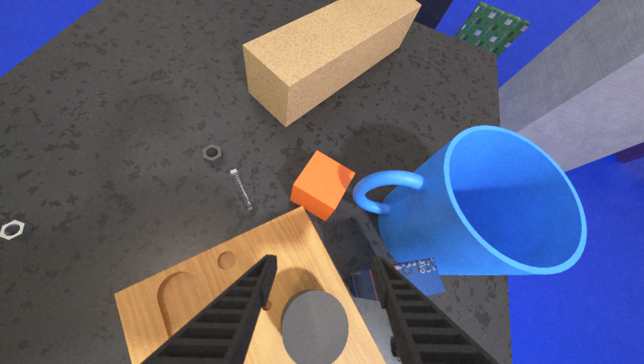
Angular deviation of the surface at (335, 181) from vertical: 90°
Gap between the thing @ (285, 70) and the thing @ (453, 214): 103mm
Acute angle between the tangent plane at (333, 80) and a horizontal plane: 90°
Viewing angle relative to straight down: 26°
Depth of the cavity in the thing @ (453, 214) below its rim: 101mm
